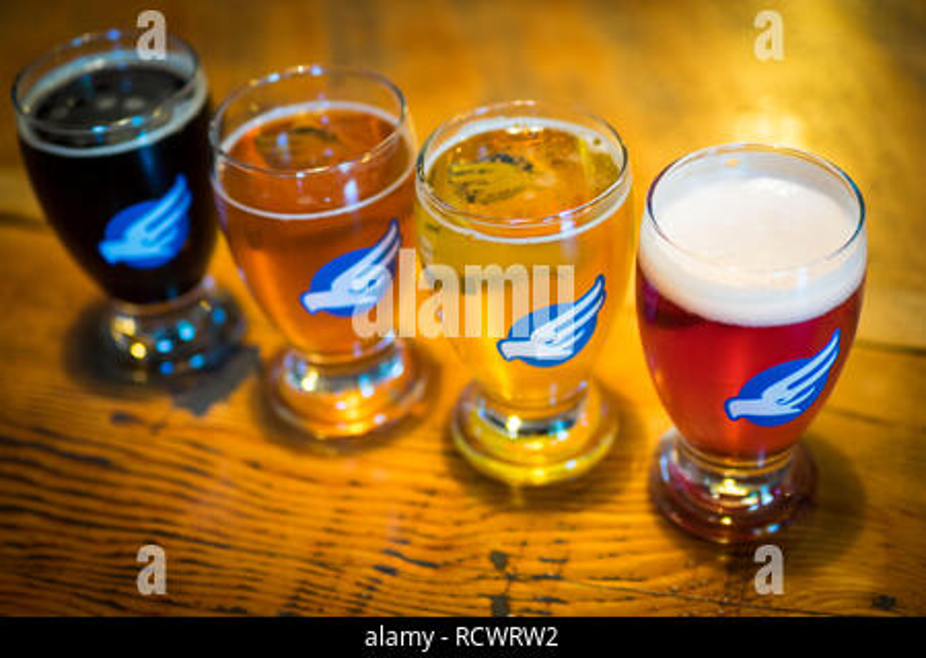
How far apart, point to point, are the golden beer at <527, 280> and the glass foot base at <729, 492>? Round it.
about 9 centimetres
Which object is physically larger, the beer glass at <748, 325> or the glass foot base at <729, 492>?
the beer glass
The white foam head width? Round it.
about 6 centimetres
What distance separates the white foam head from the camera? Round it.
about 42 centimetres
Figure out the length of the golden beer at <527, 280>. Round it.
about 11 centimetres
